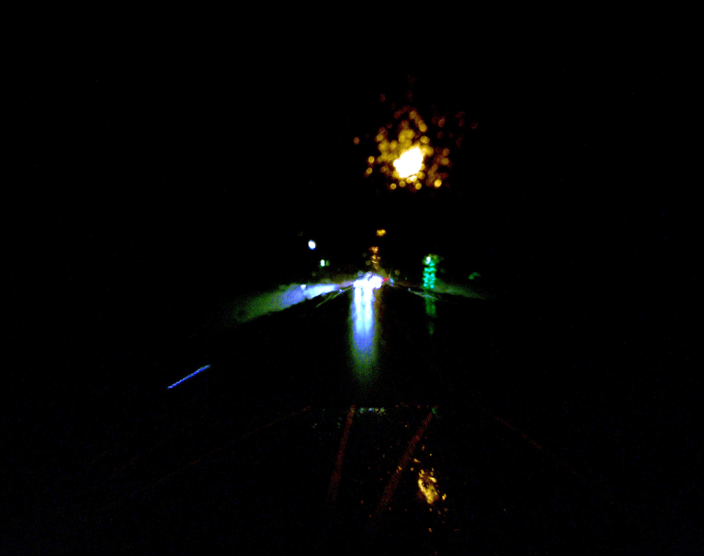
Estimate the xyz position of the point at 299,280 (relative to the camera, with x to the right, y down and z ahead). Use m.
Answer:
(-3.42, -0.02, 15.65)

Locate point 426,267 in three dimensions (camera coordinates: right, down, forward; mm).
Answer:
(7547, -1338, 25511)

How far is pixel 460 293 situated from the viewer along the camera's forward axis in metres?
16.1

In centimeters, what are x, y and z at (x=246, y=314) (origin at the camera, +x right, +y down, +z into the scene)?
(-354, 111, 818)

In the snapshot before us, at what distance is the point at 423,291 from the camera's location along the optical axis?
22.5 m

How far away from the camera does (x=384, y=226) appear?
16.3 meters

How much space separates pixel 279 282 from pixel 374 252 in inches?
871

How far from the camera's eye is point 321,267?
2364 centimetres

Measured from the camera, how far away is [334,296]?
2147cm

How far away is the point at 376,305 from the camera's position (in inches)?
574

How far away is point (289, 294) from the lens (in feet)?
43.4

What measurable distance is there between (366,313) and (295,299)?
4892 millimetres

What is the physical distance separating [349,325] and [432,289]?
1617 centimetres

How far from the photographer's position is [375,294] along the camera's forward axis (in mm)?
23084

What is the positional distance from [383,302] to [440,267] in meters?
7.93

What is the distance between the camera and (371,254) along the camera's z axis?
37.2 metres
